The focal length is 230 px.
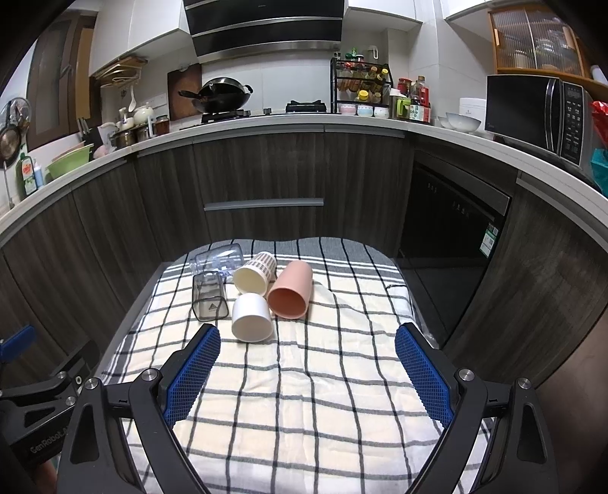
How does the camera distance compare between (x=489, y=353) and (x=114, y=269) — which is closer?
(x=489, y=353)

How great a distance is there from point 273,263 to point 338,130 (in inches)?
27.70

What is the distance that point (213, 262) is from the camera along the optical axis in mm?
486

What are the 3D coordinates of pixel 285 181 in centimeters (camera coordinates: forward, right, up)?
(102.1, -9.8, 37.0)

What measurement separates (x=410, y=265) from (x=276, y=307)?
2.731 ft

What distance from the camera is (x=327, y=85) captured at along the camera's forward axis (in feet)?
3.893

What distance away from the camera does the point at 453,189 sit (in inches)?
25.08

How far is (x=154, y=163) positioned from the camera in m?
0.920

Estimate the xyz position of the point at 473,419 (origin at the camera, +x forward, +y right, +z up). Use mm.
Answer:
(45, 51, -48)

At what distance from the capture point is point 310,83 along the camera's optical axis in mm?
1178

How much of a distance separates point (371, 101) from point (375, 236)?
790mm

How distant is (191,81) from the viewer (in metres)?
1.085

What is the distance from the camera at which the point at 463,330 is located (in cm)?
60.1

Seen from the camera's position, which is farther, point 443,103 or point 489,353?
point 443,103

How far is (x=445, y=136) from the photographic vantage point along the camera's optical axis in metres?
0.582

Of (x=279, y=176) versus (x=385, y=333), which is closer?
(x=385, y=333)

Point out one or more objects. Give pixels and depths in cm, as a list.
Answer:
- cloth (304, 398): 29.9 cm
- dishwasher (452, 213): 65.9 cm

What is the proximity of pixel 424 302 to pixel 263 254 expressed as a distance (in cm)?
73.5
